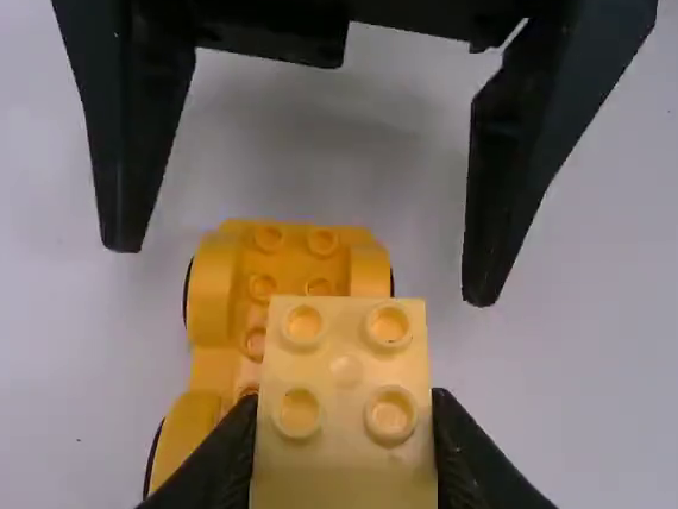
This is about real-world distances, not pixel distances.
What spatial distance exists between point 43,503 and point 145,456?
28 millimetres

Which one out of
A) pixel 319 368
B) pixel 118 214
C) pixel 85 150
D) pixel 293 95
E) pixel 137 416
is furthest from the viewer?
pixel 293 95

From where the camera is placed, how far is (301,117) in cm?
19.4

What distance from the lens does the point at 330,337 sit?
9.2cm

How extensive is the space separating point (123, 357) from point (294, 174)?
0.290 ft

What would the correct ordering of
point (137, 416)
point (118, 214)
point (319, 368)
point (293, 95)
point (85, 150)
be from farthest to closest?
point (293, 95)
point (85, 150)
point (137, 416)
point (118, 214)
point (319, 368)

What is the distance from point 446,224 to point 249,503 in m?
0.126

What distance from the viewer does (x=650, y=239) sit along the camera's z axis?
18.3 centimetres

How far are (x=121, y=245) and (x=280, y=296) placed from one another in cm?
4.8

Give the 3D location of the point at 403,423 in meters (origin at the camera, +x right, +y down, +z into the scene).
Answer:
(0.012, 0.030, 0.083)

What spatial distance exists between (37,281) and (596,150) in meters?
0.225

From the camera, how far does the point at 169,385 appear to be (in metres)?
0.143

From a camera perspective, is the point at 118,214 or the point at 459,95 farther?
the point at 459,95

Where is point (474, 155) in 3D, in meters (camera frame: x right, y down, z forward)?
(0.041, -0.030, 0.141)

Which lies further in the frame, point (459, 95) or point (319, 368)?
point (459, 95)

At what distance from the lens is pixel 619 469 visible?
0.471ft

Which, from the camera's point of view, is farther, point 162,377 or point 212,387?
point 162,377

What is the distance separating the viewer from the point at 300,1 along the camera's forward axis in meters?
0.132

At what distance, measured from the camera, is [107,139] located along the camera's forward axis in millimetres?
105

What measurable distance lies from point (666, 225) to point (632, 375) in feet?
0.227

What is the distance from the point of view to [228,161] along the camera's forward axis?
0.181 m

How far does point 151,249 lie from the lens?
16.2 cm

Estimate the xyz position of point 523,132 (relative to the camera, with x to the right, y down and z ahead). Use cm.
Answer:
(4.5, -3.0, 11.3)
